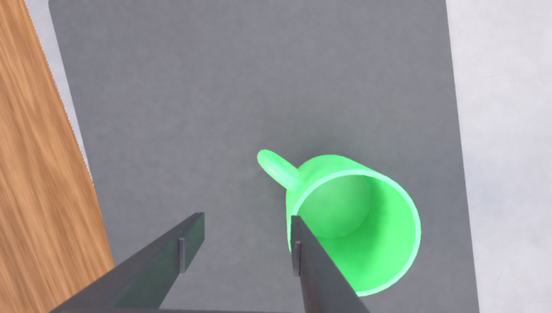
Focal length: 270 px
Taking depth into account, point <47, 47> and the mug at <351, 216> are 31.7 centimeters apart.
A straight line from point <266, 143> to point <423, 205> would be 15.7 centimeters long.
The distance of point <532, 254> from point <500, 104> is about 14.5 centimeters.
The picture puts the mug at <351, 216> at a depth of 24.7 centimeters.
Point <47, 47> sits 24.3 centimeters from the camera.
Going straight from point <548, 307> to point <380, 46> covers 29.6 centimeters.
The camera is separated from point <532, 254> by 25.2 centimeters.
